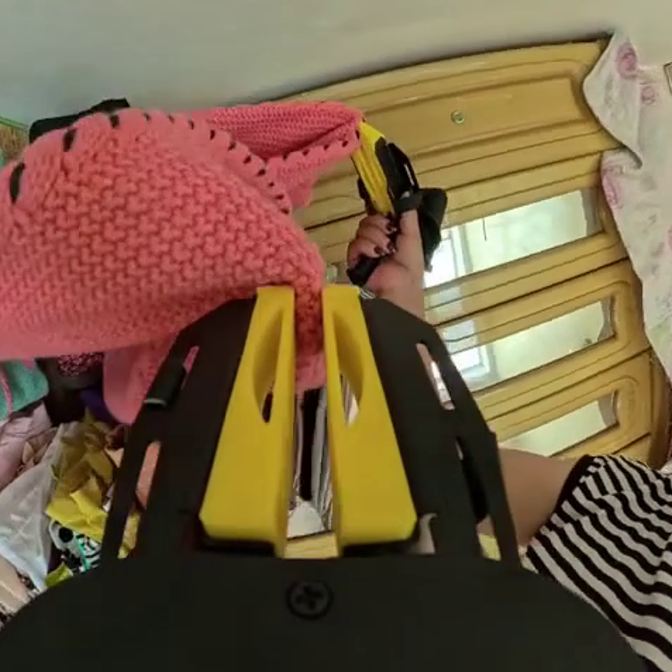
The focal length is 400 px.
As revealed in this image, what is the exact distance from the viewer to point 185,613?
0.153ft

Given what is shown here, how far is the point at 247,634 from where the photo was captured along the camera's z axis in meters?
0.046

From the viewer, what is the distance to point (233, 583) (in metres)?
0.051

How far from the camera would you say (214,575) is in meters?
0.052

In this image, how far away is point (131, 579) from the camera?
49 millimetres

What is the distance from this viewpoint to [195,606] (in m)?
0.048

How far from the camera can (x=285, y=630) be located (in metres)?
0.047

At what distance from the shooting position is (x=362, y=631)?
4.7 centimetres
